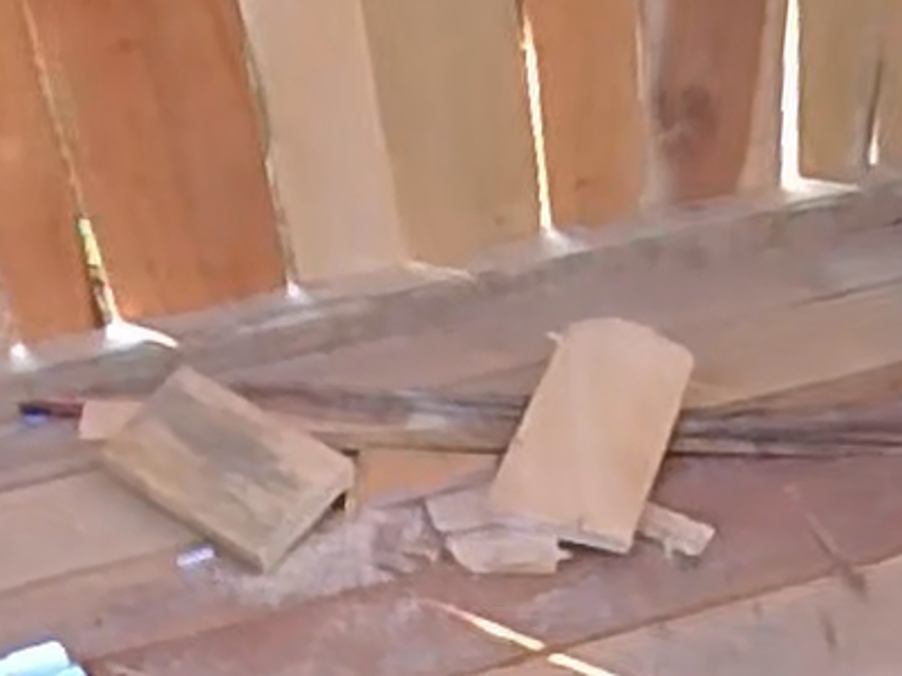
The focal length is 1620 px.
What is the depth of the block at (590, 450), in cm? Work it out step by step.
Edge pixels: (631, 320), (553, 537)
Actual size ~ 15.1 cm
Size in the image = sqrt((631 - 553)**2 + (537 - 320)**2) = 231 px
Depth = focal length * actual size / size in the image = 1620 * 15.1 / 231 = 105.9 cm
